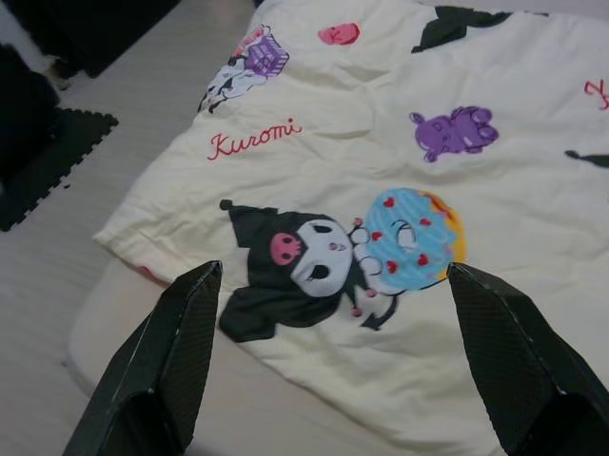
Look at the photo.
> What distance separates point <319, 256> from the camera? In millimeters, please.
433 millimeters.
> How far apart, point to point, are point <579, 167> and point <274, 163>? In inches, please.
14 inches.
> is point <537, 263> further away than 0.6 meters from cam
No.
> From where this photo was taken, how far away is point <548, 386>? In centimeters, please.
7 centimeters.
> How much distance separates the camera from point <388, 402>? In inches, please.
14 inches.
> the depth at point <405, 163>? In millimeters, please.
494 millimeters.
